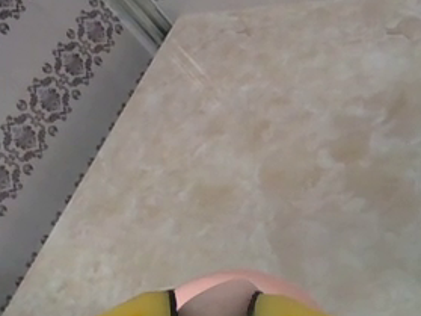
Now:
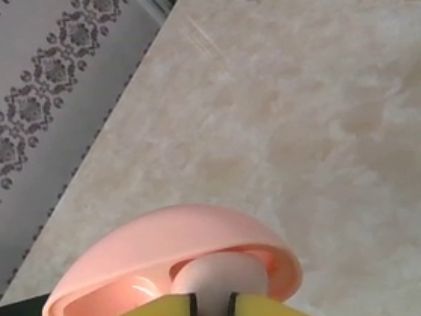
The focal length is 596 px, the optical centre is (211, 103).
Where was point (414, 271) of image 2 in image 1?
[401, 293]
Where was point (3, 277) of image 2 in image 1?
out of view
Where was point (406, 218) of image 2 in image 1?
[393, 242]
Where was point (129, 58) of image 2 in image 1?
[121, 87]
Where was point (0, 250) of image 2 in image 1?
out of view
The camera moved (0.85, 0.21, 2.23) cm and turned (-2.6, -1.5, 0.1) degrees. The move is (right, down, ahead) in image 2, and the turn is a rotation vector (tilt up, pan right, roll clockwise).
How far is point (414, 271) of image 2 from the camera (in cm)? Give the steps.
Same point in image 1: (401, 293)
Lens distortion: small
Corrected for the turn = (401, 293) rotated by (2.6, 1.5, -0.1) degrees = (416, 265)
Shift in y = 265 − 271 = -6 px, too small to triangulate
Depth by eye ≈ 40.9 cm
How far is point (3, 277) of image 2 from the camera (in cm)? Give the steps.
Same point in image 1: out of view, so can't triangulate
Depth by eye ≈ 71.8 cm
